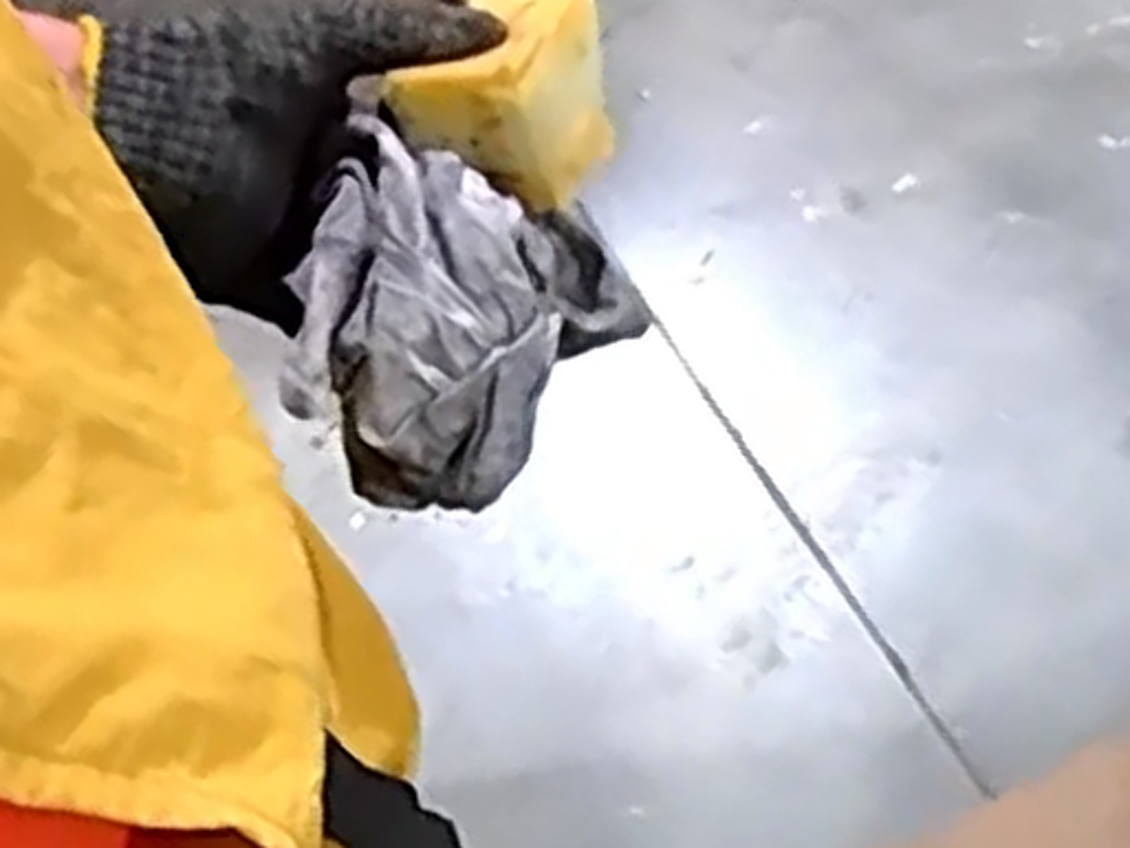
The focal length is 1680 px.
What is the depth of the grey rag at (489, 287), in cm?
52.1
